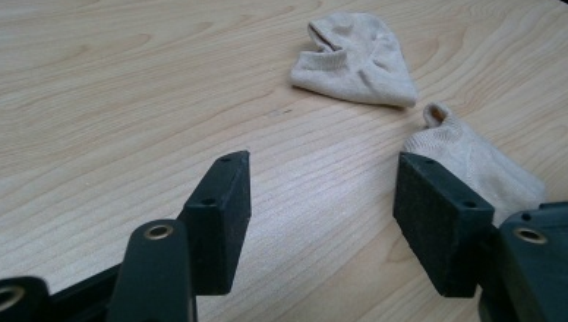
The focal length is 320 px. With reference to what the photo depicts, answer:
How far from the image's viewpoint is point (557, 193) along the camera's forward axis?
19.1 cm

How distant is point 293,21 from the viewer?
277 mm

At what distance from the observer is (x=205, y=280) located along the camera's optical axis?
0.07 meters

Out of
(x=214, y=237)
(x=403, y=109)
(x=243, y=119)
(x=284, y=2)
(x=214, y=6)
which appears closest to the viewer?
(x=214, y=237)

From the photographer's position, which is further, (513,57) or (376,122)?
(513,57)

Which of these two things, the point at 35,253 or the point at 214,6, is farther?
the point at 214,6

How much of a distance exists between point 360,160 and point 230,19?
167 millimetres

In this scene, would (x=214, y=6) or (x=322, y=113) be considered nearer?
(x=322, y=113)

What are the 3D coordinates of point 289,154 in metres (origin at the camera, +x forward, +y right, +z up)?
(0.182, 0.003, 0.004)

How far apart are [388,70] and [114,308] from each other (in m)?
0.22

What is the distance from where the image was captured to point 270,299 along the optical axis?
13.2 centimetres

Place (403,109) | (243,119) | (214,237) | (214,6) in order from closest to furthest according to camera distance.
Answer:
(214,237) < (243,119) < (403,109) < (214,6)

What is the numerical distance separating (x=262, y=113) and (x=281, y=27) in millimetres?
109

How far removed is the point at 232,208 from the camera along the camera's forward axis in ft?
0.26

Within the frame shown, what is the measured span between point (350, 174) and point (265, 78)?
9.3 centimetres

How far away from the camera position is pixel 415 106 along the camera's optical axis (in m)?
0.21

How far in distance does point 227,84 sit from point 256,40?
6.1 centimetres

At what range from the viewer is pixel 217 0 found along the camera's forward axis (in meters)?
0.28

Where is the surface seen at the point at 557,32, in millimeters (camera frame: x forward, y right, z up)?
(339, 302, 142)

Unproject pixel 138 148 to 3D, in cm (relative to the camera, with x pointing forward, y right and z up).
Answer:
(17.0, -7.8, 0.7)

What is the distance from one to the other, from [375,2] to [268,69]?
0.573ft

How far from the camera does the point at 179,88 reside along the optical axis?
0.20 metres

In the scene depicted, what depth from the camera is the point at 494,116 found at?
231 millimetres
